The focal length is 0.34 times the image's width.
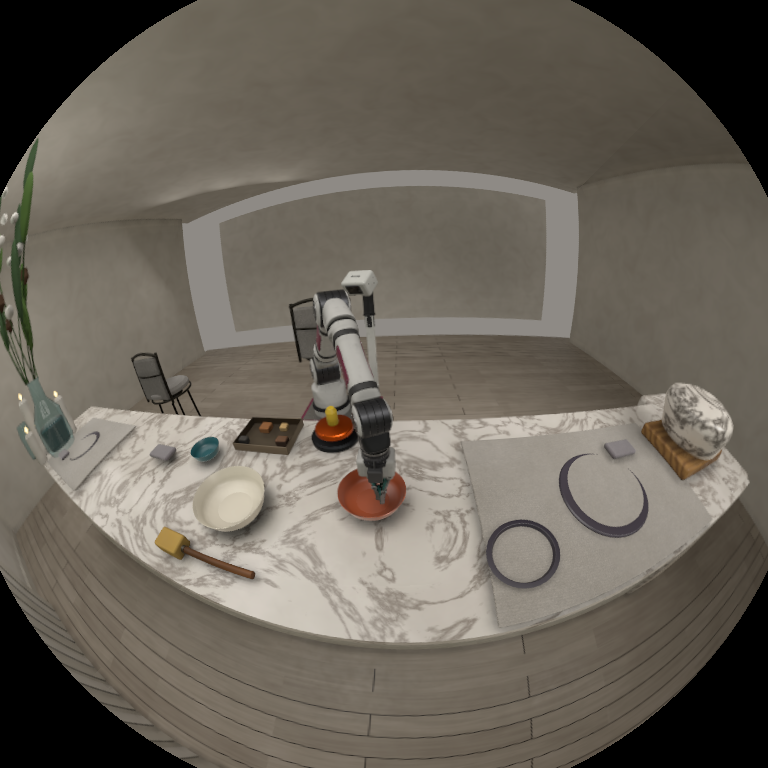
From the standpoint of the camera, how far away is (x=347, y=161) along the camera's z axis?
3190 millimetres

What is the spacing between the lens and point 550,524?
490mm

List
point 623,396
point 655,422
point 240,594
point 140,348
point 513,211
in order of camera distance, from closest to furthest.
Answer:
1. point 240,594
2. point 655,422
3. point 623,396
4. point 140,348
5. point 513,211

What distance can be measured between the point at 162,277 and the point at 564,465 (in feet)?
21.35

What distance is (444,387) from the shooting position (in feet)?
10.36

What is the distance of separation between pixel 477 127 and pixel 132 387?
679.3cm

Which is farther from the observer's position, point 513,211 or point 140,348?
point 513,211

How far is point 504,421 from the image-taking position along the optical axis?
36.55 inches

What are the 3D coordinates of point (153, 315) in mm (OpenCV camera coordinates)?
(-4628, -1375, 3568)

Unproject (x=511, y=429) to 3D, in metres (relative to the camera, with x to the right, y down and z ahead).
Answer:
(0.481, 0.172, 0.880)

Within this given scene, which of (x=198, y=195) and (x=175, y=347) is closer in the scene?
(x=198, y=195)

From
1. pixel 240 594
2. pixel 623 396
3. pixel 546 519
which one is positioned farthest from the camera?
pixel 623 396

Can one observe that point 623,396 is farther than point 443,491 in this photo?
Yes

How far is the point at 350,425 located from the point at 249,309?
7368mm

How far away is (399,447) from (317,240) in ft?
21.36

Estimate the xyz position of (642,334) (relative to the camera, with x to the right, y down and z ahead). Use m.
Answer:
(3.924, -0.751, 2.439)

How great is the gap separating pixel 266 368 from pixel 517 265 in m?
6.44

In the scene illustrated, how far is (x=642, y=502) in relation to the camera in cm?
43.7

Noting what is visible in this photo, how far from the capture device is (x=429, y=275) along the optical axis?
19.844 feet

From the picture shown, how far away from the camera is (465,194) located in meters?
4.96

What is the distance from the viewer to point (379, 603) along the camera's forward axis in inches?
15.62

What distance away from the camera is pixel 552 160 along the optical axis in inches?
91.68

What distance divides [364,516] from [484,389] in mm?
2790
